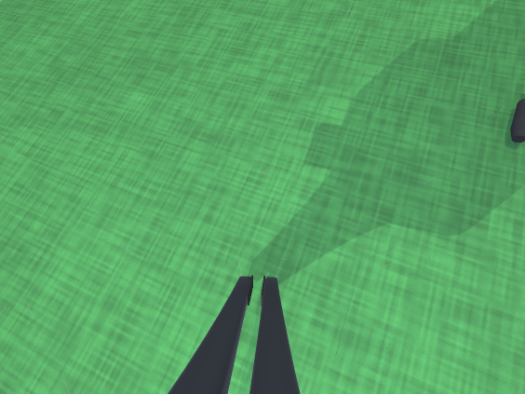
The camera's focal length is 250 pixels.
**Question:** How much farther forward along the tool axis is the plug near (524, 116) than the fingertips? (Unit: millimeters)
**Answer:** About 27 millimeters

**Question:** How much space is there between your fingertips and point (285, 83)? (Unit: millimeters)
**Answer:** About 134 millimeters

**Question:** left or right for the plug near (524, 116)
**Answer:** Right

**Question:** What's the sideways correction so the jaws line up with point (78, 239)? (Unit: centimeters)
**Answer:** Left: 11.2 centimeters

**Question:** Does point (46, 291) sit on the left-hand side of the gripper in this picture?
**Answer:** Yes

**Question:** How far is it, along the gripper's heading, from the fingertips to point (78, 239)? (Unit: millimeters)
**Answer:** About 27 millimeters

